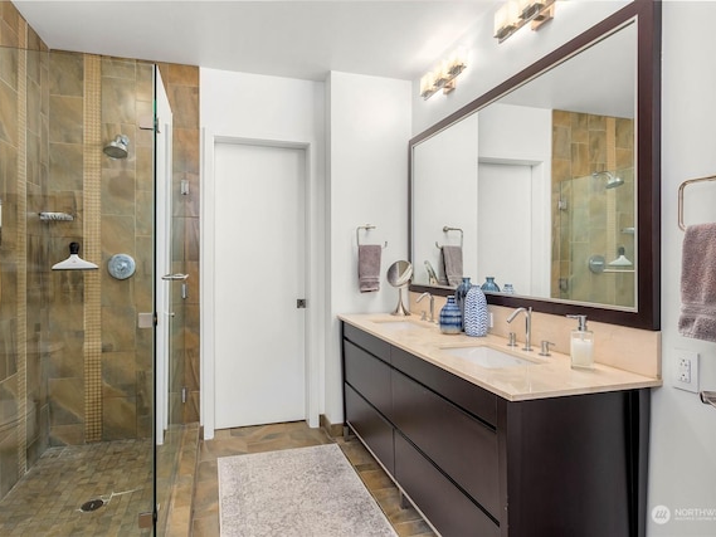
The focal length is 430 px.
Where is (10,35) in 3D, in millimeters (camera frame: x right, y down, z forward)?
(-1800, -1206, 2168)

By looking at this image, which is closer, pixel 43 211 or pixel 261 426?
pixel 43 211

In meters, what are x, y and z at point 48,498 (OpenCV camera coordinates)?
(-1.52, 1.13, 2.06)

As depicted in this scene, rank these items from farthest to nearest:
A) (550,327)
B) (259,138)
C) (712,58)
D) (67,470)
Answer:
(259,138)
(67,470)
(550,327)
(712,58)

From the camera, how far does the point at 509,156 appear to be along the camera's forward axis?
225 cm

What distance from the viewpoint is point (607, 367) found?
1599 millimetres

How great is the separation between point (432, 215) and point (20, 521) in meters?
2.71

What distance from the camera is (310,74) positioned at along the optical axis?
10.2 feet

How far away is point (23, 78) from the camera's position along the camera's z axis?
7.30ft

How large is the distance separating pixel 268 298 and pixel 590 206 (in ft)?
7.41

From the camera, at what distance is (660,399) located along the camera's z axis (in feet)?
4.76

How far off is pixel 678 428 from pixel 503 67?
1766 millimetres

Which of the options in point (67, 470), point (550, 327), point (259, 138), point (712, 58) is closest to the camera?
point (712, 58)

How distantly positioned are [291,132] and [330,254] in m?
0.97

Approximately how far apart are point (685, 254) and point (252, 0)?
219cm

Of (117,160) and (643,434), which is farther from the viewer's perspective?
(117,160)

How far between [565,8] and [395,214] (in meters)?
1.63

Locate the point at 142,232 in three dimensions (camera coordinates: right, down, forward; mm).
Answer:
(-1201, -204, 2361)

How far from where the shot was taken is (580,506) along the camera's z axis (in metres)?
1.38

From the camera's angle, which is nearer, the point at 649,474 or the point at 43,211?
the point at 649,474

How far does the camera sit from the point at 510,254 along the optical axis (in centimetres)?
224

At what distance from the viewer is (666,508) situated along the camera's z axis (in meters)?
1.42

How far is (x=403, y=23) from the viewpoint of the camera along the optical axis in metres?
2.43
